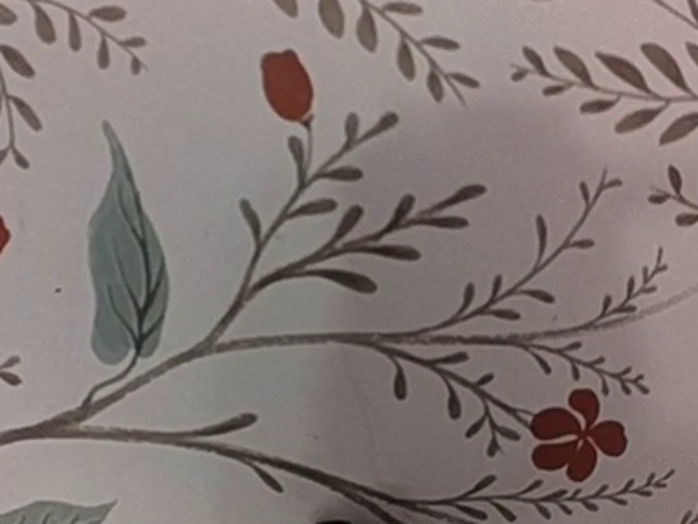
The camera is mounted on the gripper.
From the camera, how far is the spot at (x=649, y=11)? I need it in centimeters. It's 7.7 cm away.
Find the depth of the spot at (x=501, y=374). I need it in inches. Maybe 3.3 in.
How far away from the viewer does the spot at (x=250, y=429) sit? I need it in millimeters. The camera is 85 mm from the spot at (x=250, y=429).
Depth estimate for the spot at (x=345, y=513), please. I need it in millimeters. Its depth is about 86 mm.
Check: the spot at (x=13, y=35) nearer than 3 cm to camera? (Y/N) N
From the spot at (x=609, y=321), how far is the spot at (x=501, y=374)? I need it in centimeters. Best guess: 1.7 cm.
